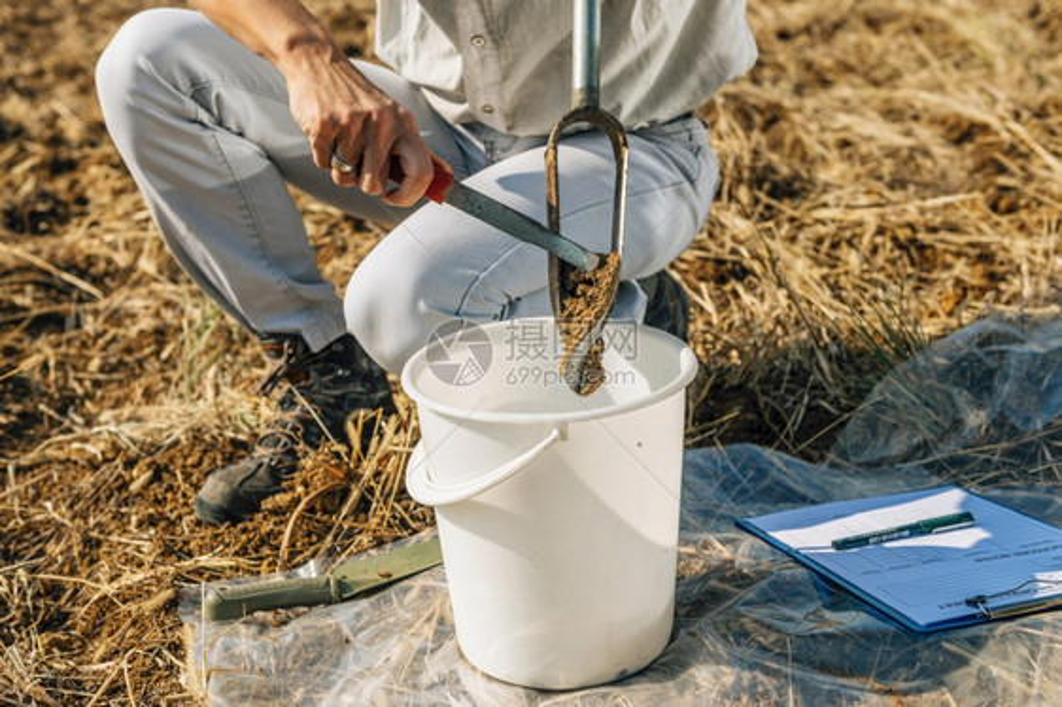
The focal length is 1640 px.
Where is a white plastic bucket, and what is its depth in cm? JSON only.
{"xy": [554, 496], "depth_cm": 142.1}
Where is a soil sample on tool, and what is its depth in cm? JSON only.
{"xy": [584, 316], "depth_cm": 155.6}
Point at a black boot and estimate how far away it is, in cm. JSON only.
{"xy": [295, 420], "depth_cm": 189.3}
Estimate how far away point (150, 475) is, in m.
1.96
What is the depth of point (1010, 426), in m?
1.80
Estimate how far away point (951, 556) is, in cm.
161.2
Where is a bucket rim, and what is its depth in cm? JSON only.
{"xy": [556, 416], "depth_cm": 137.6}
